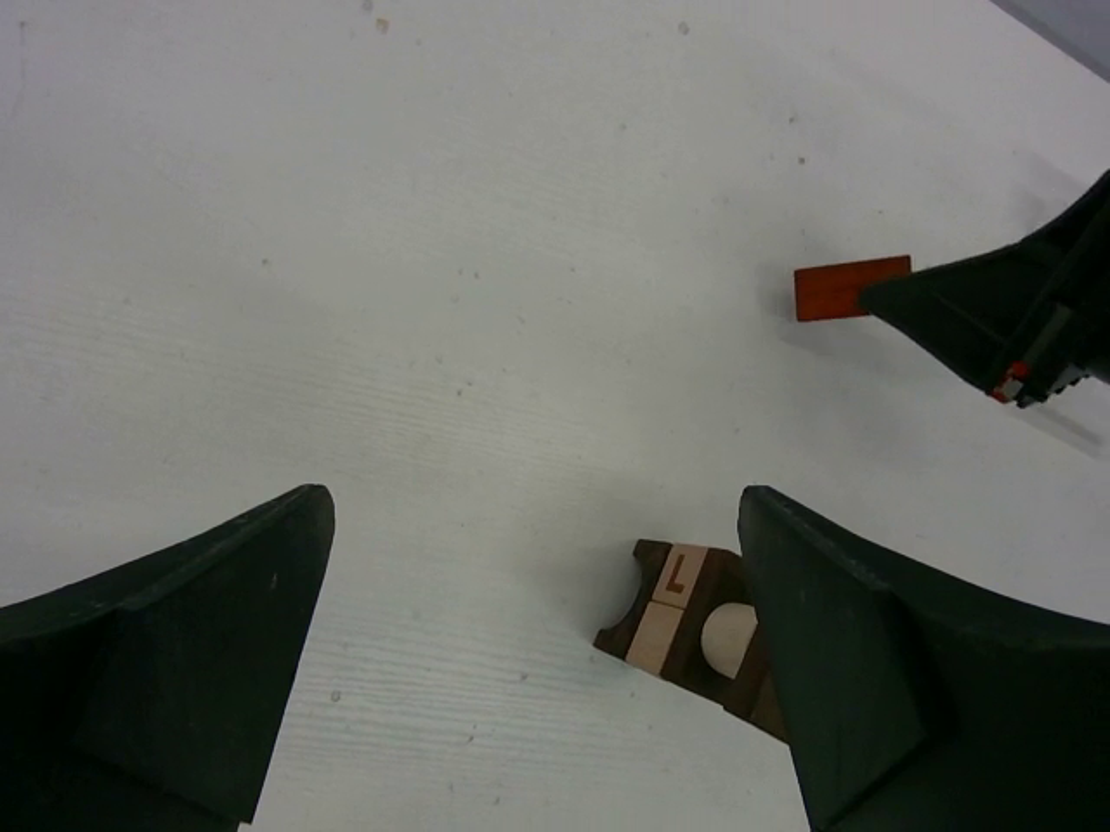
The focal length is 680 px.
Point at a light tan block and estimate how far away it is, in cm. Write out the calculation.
Pixel: (661, 619)
Endpoints: (642, 667), (666, 604)
Size in the image = √((666 - 642)² + (667 - 604)²) = 67 px
Actual size ≈ 3.0 cm
Depth = focal length × actual size / size in the image = 680 × 3.0 / 67 = 30.4 cm
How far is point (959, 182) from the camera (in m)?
0.494
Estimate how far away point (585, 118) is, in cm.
36.7
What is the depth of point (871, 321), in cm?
45.1
